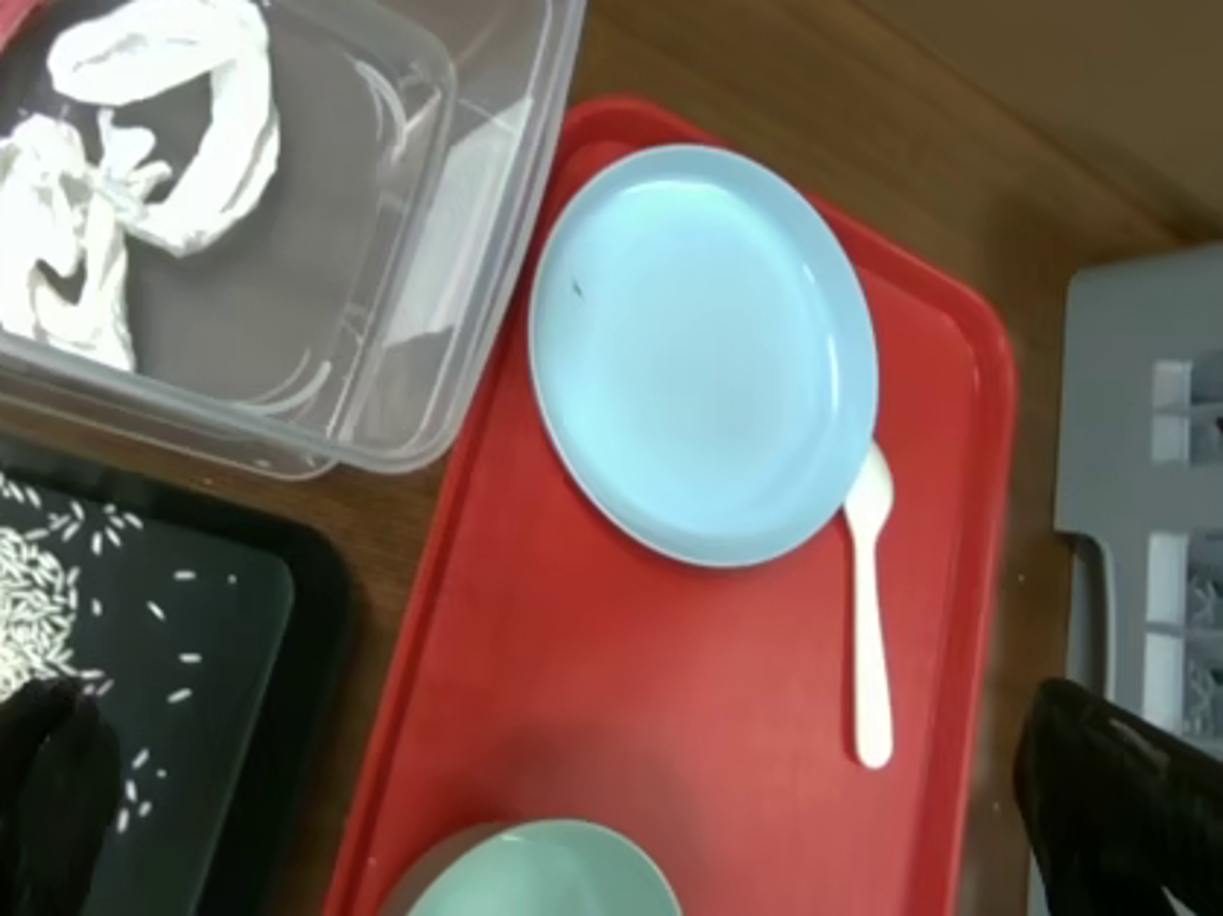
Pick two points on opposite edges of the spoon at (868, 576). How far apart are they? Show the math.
True span ≈ 14.7 cm
Opposite edges: (868, 453), (868, 765)
Span in pixels = 765 − 453 = 312 px
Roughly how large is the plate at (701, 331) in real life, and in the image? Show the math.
True span ≈ 18.7 cm
Opposite edges: (704, 147), (704, 564)
Span in pixels = 564 − 147 = 417 px
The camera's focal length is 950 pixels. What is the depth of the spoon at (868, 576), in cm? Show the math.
Depth = focal length × true span / span in pixels = 950 × 14.7 / 312 = 44.8 cm
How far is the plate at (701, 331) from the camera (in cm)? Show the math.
Depth = focal length × true span / span in pixels = 950 × 18.7 / 417 = 42.6 cm
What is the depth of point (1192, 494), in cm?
47.3
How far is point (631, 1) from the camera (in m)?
0.441
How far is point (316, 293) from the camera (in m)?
0.349
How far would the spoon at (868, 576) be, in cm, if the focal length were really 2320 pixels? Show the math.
Depth = focal length × true span / span in pixels = 2320 × 14.7 / 312 = 109.3 cm
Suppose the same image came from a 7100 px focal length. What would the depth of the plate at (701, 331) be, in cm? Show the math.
Depth = focal length × true span / span in pixels = 7100 × 18.7 / 417 = 318.4 cm
